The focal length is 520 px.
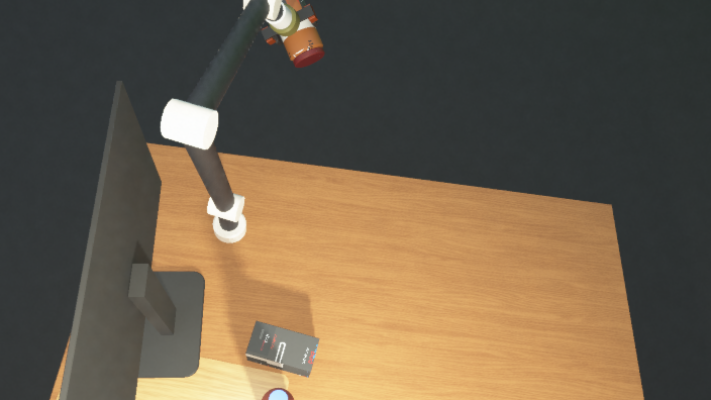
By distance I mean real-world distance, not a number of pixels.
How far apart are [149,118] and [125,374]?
1387 millimetres

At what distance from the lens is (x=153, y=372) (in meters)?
0.983

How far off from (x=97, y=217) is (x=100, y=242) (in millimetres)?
35

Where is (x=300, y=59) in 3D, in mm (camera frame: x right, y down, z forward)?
(-133, -336, 1233)

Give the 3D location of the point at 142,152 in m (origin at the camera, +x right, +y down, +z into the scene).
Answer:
(-0.368, -0.083, 0.872)

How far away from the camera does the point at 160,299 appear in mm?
894

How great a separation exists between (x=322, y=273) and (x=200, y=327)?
0.285 m

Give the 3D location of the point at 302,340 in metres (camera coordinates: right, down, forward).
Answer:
(-0.104, 0.273, 0.989)

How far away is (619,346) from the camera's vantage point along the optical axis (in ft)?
3.829

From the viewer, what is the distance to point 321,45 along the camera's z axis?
49.37 inches

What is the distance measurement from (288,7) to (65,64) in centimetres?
135.5

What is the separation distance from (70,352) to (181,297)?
0.492 metres

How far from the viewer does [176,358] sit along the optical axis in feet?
3.287

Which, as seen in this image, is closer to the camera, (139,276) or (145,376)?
(139,276)

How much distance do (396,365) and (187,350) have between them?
0.430m

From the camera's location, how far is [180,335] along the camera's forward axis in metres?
1.023

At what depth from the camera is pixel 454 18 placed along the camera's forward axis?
243.3 cm

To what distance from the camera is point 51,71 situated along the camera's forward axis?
198.7 centimetres

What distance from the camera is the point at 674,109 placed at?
235.9 centimetres
